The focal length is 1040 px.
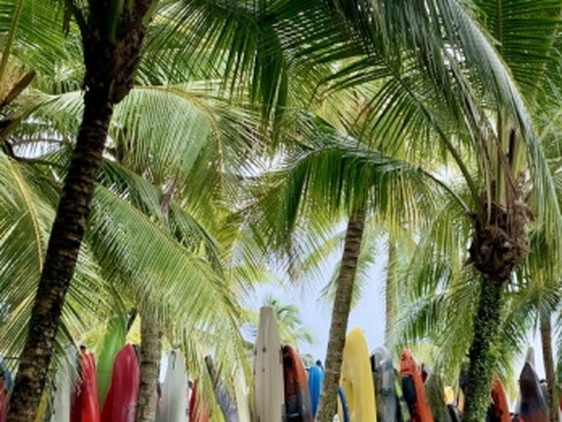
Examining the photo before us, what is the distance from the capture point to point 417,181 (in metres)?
7.51

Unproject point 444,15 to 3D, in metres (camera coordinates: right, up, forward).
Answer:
(0.75, 0.90, 4.74)

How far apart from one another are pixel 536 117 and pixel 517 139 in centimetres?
26

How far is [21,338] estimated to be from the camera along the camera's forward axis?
8694 mm

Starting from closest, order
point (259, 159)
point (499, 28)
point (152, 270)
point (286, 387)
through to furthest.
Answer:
point (499, 28) → point (152, 270) → point (259, 159) → point (286, 387)

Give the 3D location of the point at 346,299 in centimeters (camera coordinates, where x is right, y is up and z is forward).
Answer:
(76, -103, 1203)

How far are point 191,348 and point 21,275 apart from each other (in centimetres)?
136

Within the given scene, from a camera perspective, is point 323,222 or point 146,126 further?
point 323,222

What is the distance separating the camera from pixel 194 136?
8787mm

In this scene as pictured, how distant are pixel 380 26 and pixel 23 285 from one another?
439 cm

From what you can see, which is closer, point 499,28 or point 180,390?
point 499,28

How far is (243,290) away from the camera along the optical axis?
46.9 ft

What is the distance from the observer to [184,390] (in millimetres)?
11454

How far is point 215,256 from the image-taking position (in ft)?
35.3

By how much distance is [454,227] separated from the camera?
10208mm

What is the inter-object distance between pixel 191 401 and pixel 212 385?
63 centimetres

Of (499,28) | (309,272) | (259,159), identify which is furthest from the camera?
(309,272)

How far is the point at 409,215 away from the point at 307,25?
4.16m

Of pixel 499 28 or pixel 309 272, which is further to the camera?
pixel 309 272

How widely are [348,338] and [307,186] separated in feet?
16.8

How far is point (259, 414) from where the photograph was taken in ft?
40.0

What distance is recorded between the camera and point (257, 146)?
31.1ft

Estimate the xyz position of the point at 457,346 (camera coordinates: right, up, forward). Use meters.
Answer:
(2.60, -2.01, 15.12)
